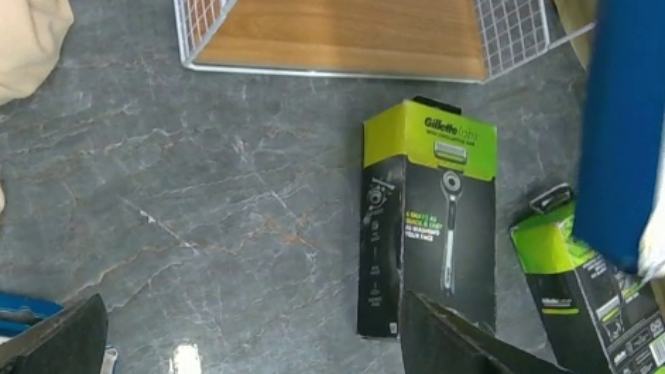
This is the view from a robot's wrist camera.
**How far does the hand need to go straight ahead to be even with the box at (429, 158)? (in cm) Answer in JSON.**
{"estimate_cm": 23.9}

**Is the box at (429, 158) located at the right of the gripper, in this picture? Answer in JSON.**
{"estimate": true}

